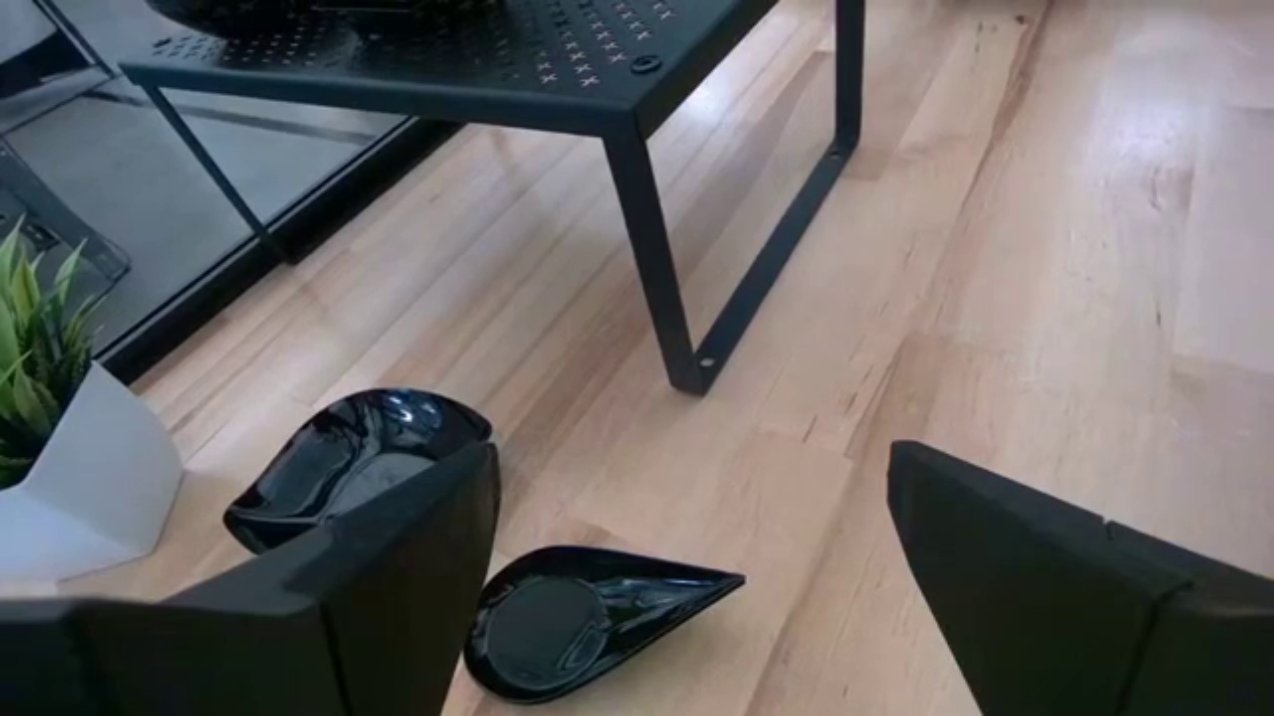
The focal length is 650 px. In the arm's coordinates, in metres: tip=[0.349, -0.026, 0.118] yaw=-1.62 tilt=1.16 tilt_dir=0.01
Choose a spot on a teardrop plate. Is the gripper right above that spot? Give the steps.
Teardrop plate: at (588, 615)
Where the gripper would land: below the image
Error right in the image ≈ -0.047 m
Error up in the image ≈ 0.034 m
Image right, in the arm's axes = (cos(yaw), sin(yaw)) = (cos(-1.62), sin(-1.62)) = (-0.049, -0.999)
Image up, in the arm's axes = (-sin(yaw), cos(yaw)) = (0.999, -0.049)
Move = error right · image right + error up · image up = -0.047 · (-0.049, -0.999) + 0.034 · (0.999, -0.049) = (0.036, 0.045) m
Goal = tip + move = (0.349, -0.026) + (0.036, 0.045) = (0.385, 0.019) m
Distance to move = √(0.036² + 0.045²) = 0.058 m
Lined up (within 0.02 m)? 0.058 ≥ 0.02, so no
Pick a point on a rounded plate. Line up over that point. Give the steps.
Rounded plate: at (361, 454)
Where the gripper would land: below the image
Error right in the image ≈ -0.147 m
Error up in the image ≈ 0.106 m
Image right, in the arm's axes = (cos(yaw), sin(yaw)) = (cos(-1.62), sin(-1.62)) = (-0.049, -0.999)
Image up, in the arm's axes = (-sin(yaw), cos(yaw)) = (0.999, -0.049)
Move = error right · image right + error up · image up = -0.147 · (-0.049, -0.999) + 0.106 · (0.999, -0.049) = (0.113, 0.142) m
Goal = tip + move = (0.349, -0.026) + (0.113, 0.142) = (0.462, 0.116) m
Distance to move = √(0.113² + 0.142²) = 0.181 m
Lined up before the move (within 0.02 m)? 0.181 ≥ 0.02, so no
